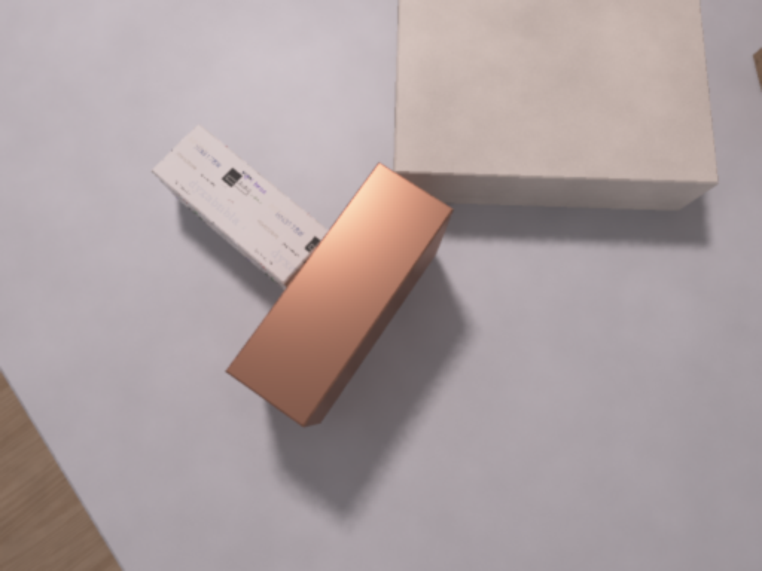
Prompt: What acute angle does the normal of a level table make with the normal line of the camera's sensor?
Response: 12 deg

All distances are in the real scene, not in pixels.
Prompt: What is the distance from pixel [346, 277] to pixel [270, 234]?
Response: 58 mm

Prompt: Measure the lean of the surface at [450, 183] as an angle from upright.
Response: 0 deg

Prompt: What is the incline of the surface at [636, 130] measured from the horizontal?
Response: 0 deg

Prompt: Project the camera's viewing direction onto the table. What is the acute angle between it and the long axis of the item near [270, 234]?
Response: 52 deg

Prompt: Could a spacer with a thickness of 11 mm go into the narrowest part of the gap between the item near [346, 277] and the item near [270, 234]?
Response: No

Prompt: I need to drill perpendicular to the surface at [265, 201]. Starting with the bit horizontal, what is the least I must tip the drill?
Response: 90 deg

